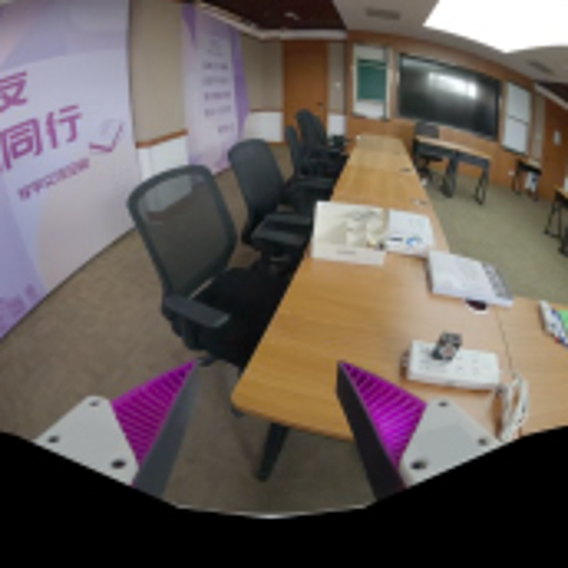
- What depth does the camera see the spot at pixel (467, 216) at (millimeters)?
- around 2996 millimeters
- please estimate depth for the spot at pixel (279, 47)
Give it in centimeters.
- around 423.7 centimeters
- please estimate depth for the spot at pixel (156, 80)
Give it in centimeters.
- around 191.2 centimeters
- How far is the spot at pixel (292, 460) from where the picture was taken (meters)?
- around 1.040 meters
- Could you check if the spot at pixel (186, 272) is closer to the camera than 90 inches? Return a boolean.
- true
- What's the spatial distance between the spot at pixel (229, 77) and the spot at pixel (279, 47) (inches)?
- around 75.6 inches
